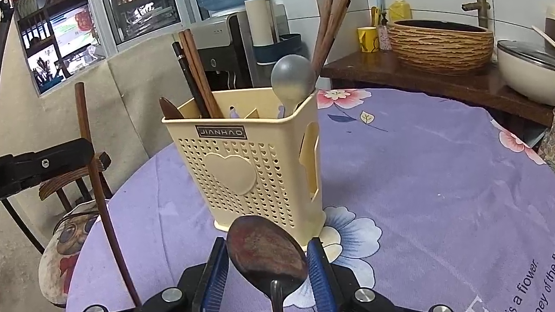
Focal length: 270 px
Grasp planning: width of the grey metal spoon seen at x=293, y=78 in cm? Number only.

3.7

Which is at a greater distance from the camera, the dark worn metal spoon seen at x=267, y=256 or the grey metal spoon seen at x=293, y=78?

grey metal spoon

